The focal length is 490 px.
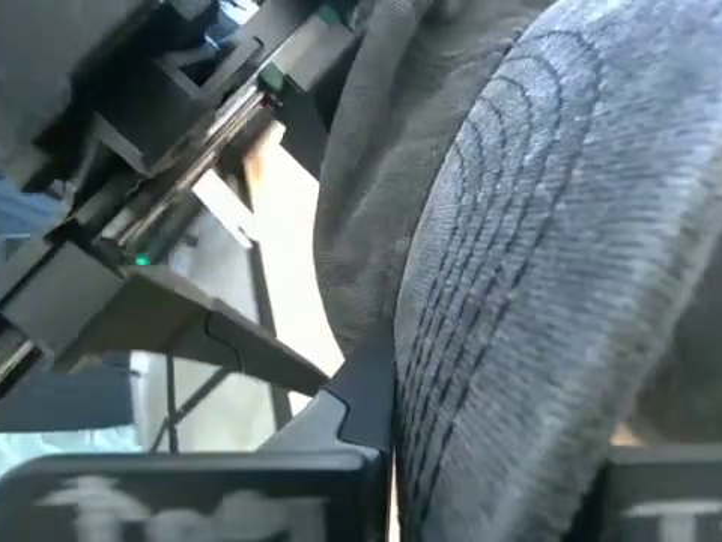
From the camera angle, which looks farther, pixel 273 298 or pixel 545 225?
pixel 273 298

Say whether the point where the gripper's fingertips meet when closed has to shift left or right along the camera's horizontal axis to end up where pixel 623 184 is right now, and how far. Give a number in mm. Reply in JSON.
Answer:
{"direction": "right", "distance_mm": 19}

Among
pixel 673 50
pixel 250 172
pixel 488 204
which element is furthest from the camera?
pixel 250 172

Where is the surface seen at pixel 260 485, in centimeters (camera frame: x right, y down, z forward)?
(-0.7, 1.5, 3.4)

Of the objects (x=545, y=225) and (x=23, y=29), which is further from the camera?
(x=23, y=29)

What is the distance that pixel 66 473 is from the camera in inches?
1.32

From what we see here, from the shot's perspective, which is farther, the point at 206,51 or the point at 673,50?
the point at 206,51

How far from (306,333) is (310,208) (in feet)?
0.357

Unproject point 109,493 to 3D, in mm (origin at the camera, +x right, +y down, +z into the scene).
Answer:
(-18, 16, 34)

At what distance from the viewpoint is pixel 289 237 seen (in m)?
0.418

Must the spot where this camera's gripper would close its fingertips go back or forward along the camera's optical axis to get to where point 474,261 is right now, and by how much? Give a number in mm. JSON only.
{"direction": "back", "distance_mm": 33}

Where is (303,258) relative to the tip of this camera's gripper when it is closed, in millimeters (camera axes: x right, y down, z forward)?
(-58, -29, 284)

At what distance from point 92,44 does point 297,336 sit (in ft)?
0.925

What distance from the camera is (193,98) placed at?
0.121m

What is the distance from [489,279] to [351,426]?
0.028 meters

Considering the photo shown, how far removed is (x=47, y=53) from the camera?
0.097 meters

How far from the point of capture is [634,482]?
0.118 ft

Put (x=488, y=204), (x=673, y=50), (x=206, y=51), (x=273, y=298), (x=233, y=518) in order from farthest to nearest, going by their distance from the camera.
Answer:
(x=273, y=298), (x=206, y=51), (x=488, y=204), (x=673, y=50), (x=233, y=518)

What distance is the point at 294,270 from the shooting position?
1.301ft

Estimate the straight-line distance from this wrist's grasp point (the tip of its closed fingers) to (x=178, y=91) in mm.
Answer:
85

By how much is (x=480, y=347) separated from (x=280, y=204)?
396 mm

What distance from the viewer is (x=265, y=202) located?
1.537ft

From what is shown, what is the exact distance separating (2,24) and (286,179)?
1.182ft

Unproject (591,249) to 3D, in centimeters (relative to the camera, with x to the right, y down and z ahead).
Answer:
(2.7, -0.3, 5.7)

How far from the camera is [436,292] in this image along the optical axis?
0.082 m

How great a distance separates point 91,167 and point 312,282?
0.257 m

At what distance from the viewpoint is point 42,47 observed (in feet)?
0.318
